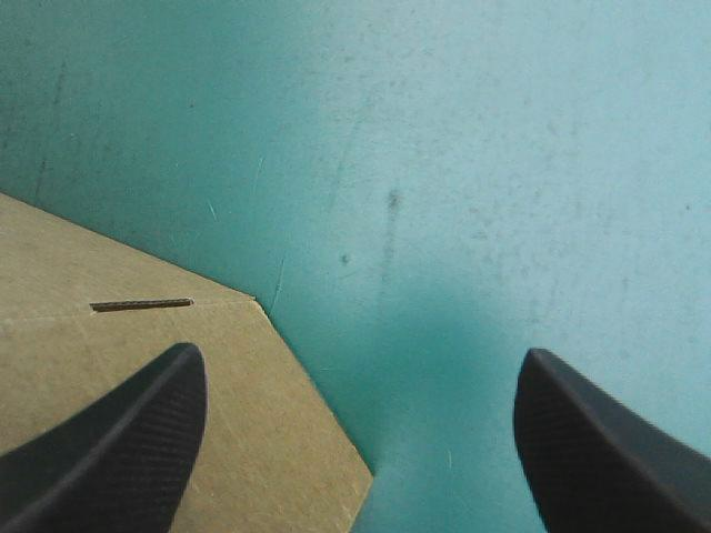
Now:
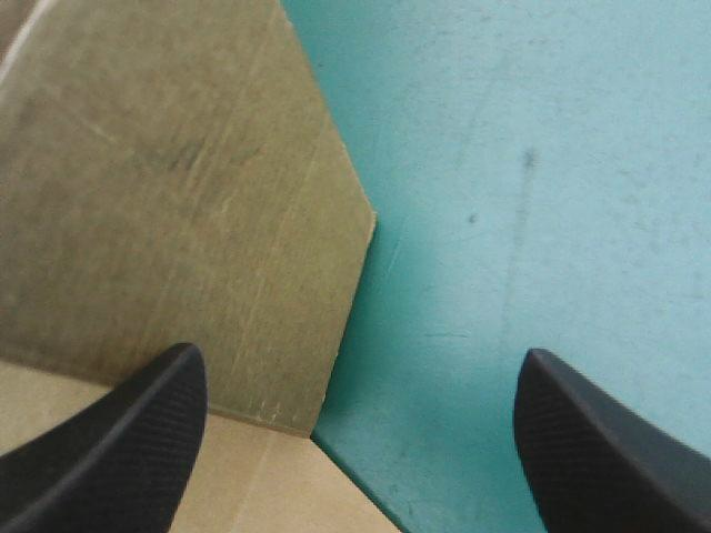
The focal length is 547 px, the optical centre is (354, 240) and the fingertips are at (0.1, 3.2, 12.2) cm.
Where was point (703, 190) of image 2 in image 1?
[541, 224]
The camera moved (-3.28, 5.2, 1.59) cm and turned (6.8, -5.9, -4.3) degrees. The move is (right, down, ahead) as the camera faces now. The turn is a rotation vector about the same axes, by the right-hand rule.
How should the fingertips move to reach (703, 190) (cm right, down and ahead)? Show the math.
Match in image 1: (541, 224)
Lens distortion: small
With the camera's turn undone = (541, 224) rotated by (-6.8, 5.9, 4.3) degrees = (606, 307)
Parallax in y = 307 − 190 = 117 px
Pixels from centre = 307 − 240 = 67 px
Depth = (focal length × move down − pixels from centre × move ahead) / parallax = (547 × 5.2 − 67 × 1.59) / 117 = (2844.4 − 106.53) / 117 = 2737.87 / 117 = 23.4 cm
Right of the camera ≈ 14.8 cm
Down from the camera ≈ -2.1 cm
Offset = (right, down, depth) − fingertips = (14.8, -2.1, 23.4) − (0.1, 3.2, 12.2) = (14.7, -5.3, 11.2) cm
Would closing now pinch that exact spot? no
